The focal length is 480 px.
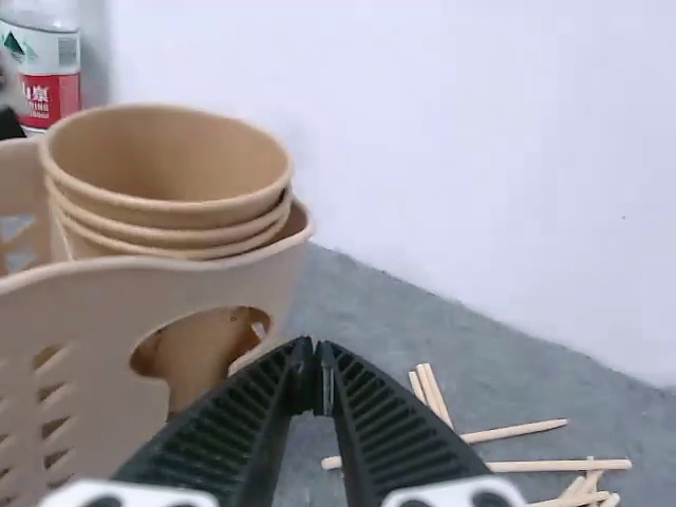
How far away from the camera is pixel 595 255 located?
1.359ft

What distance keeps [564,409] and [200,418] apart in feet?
1.164

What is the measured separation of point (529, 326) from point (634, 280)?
0.098m

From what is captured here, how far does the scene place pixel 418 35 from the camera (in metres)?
0.387

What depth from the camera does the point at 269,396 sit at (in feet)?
0.350

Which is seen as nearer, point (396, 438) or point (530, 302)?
point (396, 438)

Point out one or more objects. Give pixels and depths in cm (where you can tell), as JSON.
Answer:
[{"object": "bottle", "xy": [42, 63], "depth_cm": 45.0}, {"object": "stacked cups", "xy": [170, 170]}]

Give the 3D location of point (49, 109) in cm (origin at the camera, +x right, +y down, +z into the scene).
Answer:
(-28.3, -14.1, 47.4)

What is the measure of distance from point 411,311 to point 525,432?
0.137 m

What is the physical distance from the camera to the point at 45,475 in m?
0.163

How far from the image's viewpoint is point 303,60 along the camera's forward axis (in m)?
0.424

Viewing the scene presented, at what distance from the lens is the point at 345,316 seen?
1.325 feet

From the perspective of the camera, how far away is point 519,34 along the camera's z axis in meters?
0.364

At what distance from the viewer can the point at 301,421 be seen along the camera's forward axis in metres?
0.300

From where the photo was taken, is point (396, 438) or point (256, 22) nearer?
point (396, 438)

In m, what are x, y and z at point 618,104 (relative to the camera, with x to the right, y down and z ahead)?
(0.213, -0.111, 0.361)

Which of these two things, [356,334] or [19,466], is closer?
[19,466]

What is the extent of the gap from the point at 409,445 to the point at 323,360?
0.119 feet
